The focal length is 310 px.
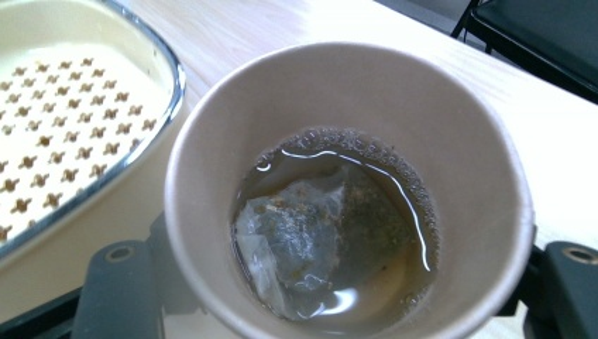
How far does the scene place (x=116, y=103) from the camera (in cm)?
14.4

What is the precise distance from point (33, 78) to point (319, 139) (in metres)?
0.150

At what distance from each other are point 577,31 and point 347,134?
2.947 feet

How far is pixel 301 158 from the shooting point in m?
0.135

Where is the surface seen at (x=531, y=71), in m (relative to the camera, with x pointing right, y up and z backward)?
(0.550, 0.231, -0.719)

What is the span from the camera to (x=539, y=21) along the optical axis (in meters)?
0.728

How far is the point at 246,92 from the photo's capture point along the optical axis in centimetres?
9.5

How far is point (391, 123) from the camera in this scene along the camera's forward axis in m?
0.113

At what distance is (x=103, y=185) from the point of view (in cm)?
9.0

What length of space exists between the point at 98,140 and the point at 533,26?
0.934 meters

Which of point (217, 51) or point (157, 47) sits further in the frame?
point (217, 51)

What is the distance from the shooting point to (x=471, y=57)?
1.037 feet

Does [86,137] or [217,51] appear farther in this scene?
[217,51]

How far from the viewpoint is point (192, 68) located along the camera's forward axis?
12.36 inches

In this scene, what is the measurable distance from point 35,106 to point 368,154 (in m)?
0.156

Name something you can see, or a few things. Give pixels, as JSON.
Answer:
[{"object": "tea bag", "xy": [299, 229]}]

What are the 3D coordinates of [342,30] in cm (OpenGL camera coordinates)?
(4.9, 15.6, -34.5)

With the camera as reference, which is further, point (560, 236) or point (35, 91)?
point (560, 236)
